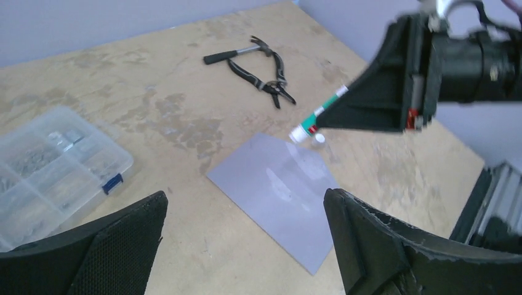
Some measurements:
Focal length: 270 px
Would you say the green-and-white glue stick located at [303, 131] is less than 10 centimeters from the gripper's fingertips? No.
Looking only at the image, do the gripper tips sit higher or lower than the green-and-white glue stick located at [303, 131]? Lower.
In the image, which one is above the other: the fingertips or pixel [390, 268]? The fingertips.
